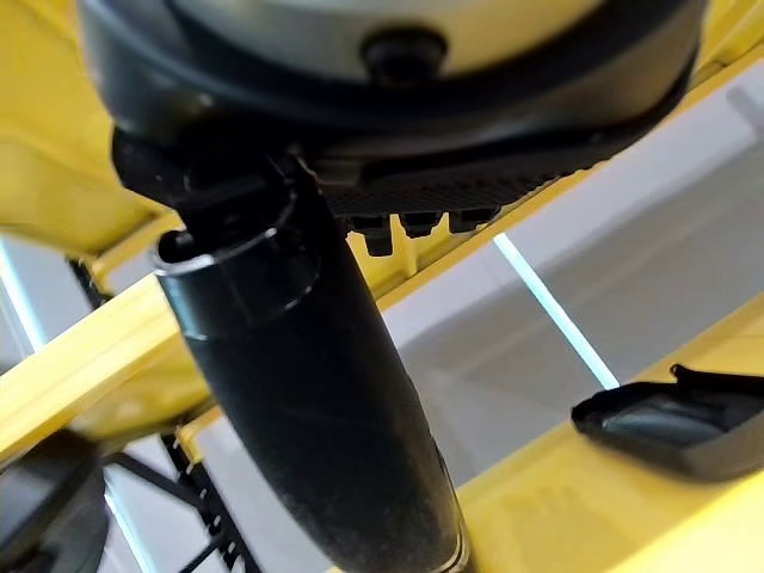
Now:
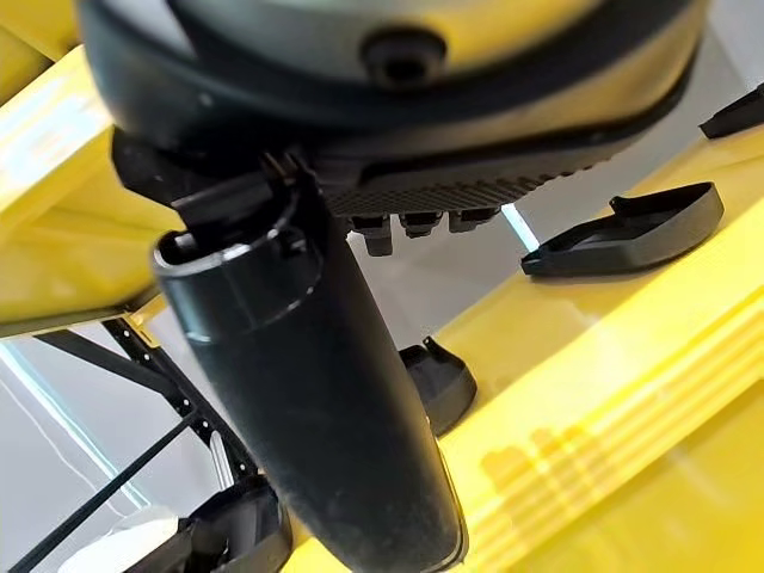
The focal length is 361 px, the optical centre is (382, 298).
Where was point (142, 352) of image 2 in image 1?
[184, 466]
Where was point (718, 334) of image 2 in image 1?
out of view
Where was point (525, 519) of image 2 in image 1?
out of view
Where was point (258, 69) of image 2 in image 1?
on the gripper
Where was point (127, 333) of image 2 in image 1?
[174, 444]
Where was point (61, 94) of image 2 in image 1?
[113, 312]
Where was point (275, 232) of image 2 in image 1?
on the gripper
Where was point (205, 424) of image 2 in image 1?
[230, 551]
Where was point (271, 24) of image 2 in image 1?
on the gripper
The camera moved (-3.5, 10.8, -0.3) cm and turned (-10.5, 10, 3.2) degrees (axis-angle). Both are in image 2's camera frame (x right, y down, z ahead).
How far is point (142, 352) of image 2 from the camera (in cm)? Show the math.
Match in image 1: (184, 466)
Lens distortion: small
With the camera's turn undone = (184, 466) rotated by (10.5, -10, -3.2) degrees = (120, 418)
Disparity in y = 418 - 352 = 66 px
Pixels from centre = 418 - 298 = 120 px
Depth = (focal length * move down - pixels from centre * move ahead) / disparity = (361 * 10.8 - 120 * (-0.3)) / 66 = (3898.8 - (-36)) / 66 = 3934.8 / 66 = 59.6 cm
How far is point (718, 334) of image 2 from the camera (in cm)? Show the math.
Match in image 1: out of view, so can't triangulate
Depth ~ 27.3 cm
